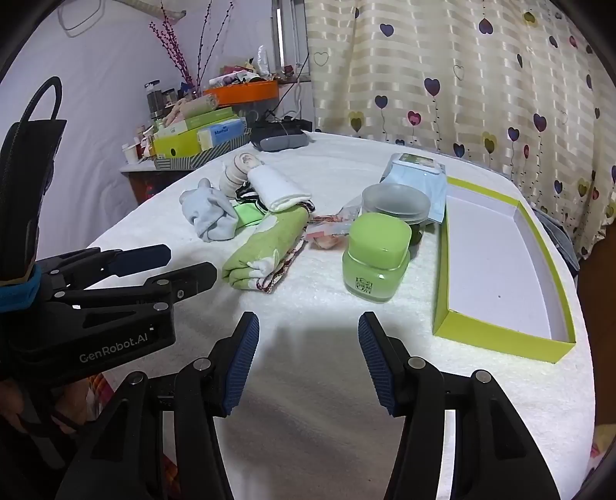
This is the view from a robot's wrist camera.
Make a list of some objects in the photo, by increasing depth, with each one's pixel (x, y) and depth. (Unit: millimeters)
1. green cosmetic jar: [375, 259]; 166 mm
2. clear plastic container: [407, 204]; 206 mm
3. green folded towel: [277, 240]; 210 mm
4. clear plastic snack bag: [327, 231]; 213 mm
5. white folded cloth: [278, 193]; 242 mm
6. light blue wipes package: [424, 174]; 247 mm
7. gray cloth: [212, 215]; 256 mm
8. blue tissue pack: [211, 136]; 559 mm
9. orange plastic tray: [237, 94]; 691 mm
10. clear plastic container: [156, 104]; 815 mm

